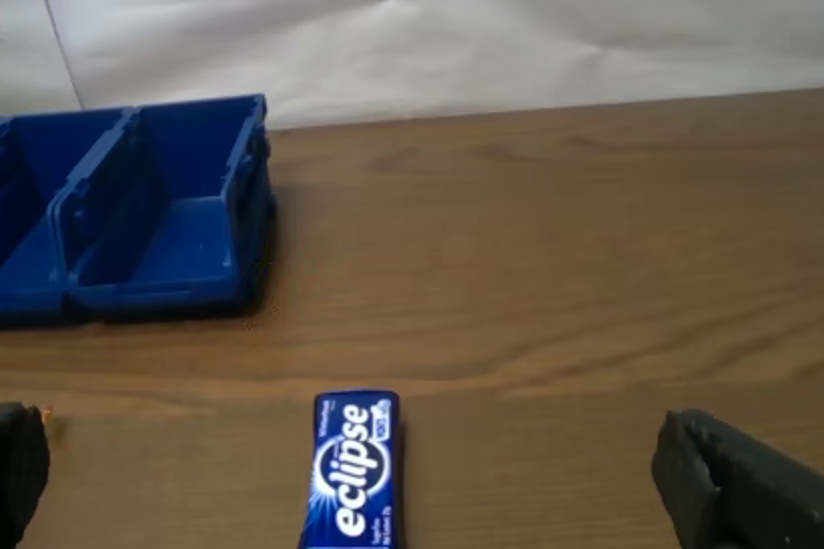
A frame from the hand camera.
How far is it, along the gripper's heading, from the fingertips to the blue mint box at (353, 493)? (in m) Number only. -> 0.099
